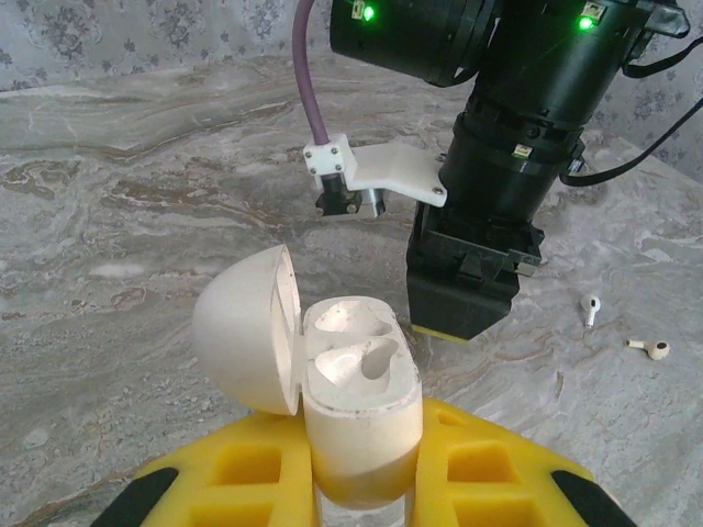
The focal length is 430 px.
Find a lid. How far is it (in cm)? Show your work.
Position in the image: (247, 310)
Endpoints: (242, 261), (252, 407)
Size in the image = √((252 - 242)² + (407 - 261)²) = 146 px
Real size ≈ 2.7 cm
Distance = focal length × real size / size in the image = 430 × 2.7 / 146 = 8.0 cm
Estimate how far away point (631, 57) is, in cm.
17.9
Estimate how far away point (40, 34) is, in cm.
39.9
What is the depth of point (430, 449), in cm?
7.1
